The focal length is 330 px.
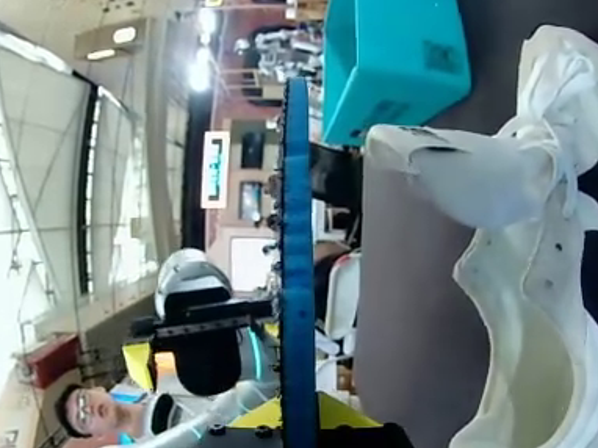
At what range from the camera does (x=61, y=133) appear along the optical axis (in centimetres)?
500.0

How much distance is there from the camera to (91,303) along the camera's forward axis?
218.99 inches

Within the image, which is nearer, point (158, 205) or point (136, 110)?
point (136, 110)

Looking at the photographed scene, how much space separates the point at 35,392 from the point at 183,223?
4.941 m

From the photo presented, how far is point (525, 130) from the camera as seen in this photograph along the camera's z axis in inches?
5.27

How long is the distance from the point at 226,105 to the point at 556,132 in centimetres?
744.4

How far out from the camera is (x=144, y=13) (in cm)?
512.7

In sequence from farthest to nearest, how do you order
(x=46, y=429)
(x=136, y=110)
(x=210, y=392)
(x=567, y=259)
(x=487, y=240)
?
(x=136, y=110), (x=46, y=429), (x=210, y=392), (x=487, y=240), (x=567, y=259)

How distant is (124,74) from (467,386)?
7441 mm

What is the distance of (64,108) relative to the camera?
16.424 feet

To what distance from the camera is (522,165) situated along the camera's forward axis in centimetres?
11.9

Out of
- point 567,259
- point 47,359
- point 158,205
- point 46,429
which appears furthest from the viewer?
point 158,205

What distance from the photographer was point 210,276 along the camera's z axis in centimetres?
35.9

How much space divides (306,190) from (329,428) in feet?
0.221

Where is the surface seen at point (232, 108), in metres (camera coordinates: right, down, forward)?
(-1.458, -2.581, 6.921)

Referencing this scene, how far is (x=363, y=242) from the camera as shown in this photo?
88.8cm

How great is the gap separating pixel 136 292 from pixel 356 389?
7.217m

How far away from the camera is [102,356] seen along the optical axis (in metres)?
5.246

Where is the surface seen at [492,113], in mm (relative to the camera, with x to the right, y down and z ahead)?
(203, -126, 297)

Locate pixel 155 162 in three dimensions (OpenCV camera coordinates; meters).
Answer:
(-3.082, -1.419, 6.621)

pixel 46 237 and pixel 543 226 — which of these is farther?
pixel 46 237

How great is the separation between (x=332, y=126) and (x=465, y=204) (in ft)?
1.538

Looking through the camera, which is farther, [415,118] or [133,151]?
[133,151]
